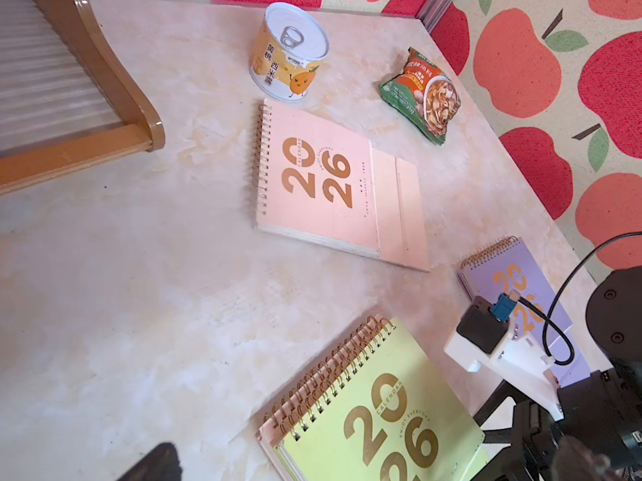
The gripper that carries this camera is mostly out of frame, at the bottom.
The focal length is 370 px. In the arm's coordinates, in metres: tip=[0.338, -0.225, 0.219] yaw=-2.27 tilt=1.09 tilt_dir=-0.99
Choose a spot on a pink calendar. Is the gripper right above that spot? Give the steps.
Pink calendar: pixel (330, 183)
Going straight down, the gripper lands at: (212, 475)
Gap right in the picture ≈ 0.068 m
Gap up in the picture ≈ 0.257 m
Picture right, in the arm's axes = (cos(yaw), sin(yaw)) = (cos(-2.27), sin(-2.27)) = (-0.644, -0.765)
Picture up, in the arm's axes = (-sin(yaw), cos(yaw)) = (0.765, -0.644)
Move = gap right × picture right + gap up × picture up = 0.068 × (-0.644, -0.765) + 0.257 × (0.765, -0.644) = (0.153, -0.218) m
Target = tip + move = (0.338, -0.225) + (0.153, -0.218) = (0.491, -0.443) m
Distance to move = √(0.153² + (-0.218)²) = 0.266 m
Lined up (within 0.02 m)? 0.266 ≥ 0.02, so no
